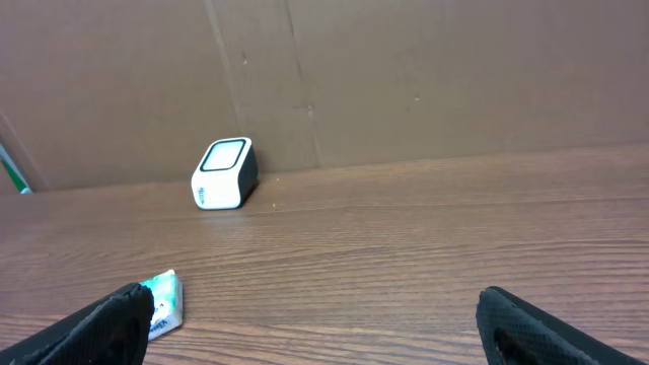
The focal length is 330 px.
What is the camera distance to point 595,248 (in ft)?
1.11

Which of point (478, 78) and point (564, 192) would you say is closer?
point (564, 192)

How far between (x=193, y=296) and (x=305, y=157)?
35.1cm

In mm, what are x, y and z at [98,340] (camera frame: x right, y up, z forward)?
(-48, -34, 70)

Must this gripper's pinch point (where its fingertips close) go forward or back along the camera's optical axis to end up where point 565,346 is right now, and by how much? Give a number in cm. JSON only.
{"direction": "back", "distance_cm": 3.1}

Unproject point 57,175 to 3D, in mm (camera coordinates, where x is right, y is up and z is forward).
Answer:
(-689, 14, 849)

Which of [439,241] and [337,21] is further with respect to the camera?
[337,21]

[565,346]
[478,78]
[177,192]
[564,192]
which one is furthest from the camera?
[177,192]

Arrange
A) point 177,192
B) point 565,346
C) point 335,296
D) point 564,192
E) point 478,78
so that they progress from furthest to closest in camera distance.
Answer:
1. point 177,192
2. point 478,78
3. point 564,192
4. point 335,296
5. point 565,346

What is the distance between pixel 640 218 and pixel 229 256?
49.1cm

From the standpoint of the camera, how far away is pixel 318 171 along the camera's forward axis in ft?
2.10

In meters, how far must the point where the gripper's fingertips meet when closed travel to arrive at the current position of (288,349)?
0.23

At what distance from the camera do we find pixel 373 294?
0.34 meters

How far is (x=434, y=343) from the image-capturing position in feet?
0.91

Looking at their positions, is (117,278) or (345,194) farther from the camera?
(345,194)

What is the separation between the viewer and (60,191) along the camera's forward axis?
873 mm

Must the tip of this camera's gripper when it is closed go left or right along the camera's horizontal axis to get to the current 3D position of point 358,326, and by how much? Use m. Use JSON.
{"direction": "right", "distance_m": 0.034}

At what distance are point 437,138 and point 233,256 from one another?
1.301 feet

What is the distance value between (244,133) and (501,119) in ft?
1.54

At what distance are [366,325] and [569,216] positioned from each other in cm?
28.6

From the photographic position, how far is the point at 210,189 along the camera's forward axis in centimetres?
55.4

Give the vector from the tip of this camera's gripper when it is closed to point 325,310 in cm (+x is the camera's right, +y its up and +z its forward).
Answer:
(0.4, -9.5, 23.4)

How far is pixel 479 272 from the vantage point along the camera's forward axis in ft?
1.11

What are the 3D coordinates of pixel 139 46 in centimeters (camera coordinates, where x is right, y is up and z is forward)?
(-35.0, 26.0, 62.7)

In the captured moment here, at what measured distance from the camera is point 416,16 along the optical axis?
0.51 meters

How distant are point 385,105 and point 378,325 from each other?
0.39 meters

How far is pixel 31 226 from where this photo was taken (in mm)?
648
